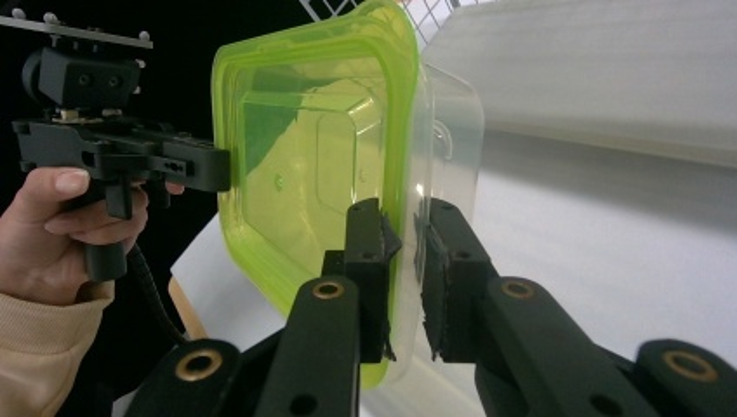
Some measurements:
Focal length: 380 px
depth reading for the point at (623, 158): 9.2 inches.
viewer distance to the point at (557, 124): 10.5 inches.
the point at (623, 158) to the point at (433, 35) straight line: 10.1 inches.
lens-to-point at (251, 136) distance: 9.0 inches.
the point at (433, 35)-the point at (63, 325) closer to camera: The point at (63, 325).
